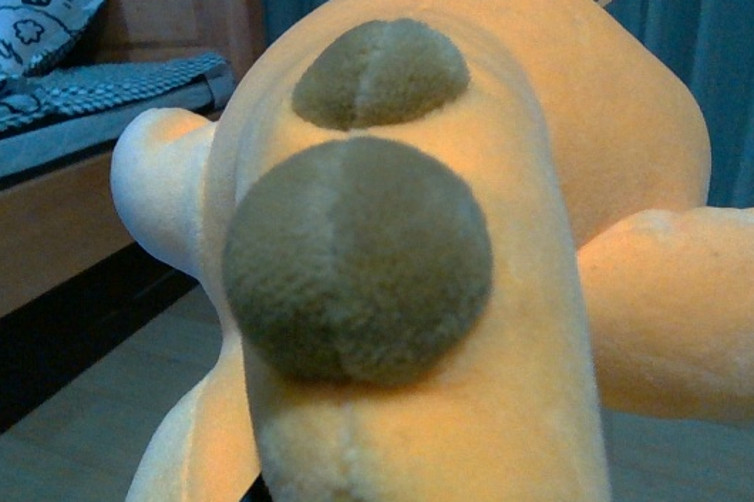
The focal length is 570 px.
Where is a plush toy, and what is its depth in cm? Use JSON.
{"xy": [394, 313], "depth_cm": 6.7}
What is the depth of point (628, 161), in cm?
11.9
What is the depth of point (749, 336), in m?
0.099
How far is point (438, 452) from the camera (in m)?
0.065
